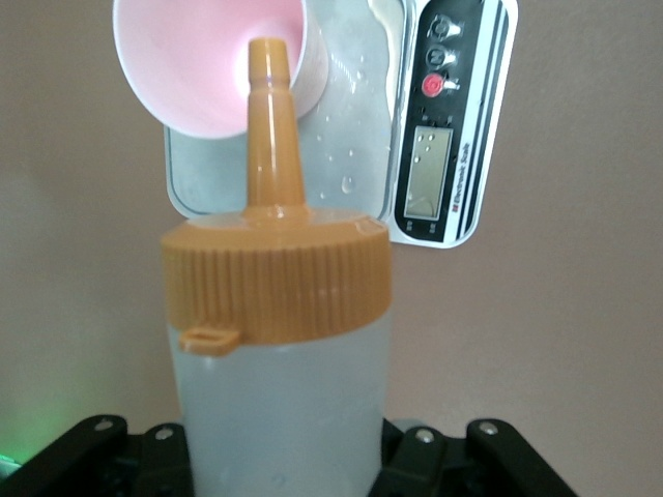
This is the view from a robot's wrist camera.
**Question:** In this picture, how far from the camera is the small scale @ (447,125)?
**Answer:** Close to 23.2 cm.

**Question:** How distant is the sauce @ (278,342) from the pink cup @ (202,63)?
**Answer:** About 15.7 cm.

**Question:** Which is further into the scene, the pink cup @ (202,63) or the sauce @ (278,342)?
**Answer:** the pink cup

